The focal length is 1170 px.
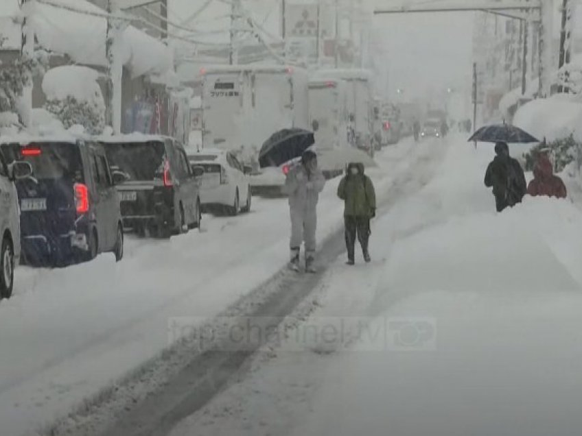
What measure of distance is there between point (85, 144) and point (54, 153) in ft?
2.09

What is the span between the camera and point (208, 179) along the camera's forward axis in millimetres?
25438

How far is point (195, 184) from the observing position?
21859 millimetres

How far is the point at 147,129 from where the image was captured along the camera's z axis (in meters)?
47.5

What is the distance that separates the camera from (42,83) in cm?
3853

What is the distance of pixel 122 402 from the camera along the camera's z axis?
26.6 feet

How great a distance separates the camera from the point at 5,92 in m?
25.5

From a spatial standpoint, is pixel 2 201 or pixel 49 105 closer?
pixel 2 201

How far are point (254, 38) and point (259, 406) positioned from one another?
59.9 metres

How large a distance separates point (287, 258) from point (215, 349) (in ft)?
24.6

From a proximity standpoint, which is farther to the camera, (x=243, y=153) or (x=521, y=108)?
(x=521, y=108)

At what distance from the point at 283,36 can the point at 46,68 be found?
38.0 m

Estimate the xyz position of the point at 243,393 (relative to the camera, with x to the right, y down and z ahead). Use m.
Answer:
(-0.34, 1.25, 8.34)

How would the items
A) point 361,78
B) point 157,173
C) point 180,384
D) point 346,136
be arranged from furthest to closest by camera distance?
point 361,78, point 346,136, point 157,173, point 180,384

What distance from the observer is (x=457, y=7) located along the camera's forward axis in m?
49.2

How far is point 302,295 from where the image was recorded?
44.7 ft

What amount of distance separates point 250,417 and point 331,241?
12.8 meters

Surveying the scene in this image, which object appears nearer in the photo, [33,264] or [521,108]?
[33,264]

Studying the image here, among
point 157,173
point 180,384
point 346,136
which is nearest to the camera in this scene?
point 180,384

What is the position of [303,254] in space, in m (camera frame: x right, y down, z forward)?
(0.19, 0.57, 18.17)

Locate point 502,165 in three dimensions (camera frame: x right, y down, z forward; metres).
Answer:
(3.70, -0.92, 20.56)

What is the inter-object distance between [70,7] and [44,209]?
56.9ft

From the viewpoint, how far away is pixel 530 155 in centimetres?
3778
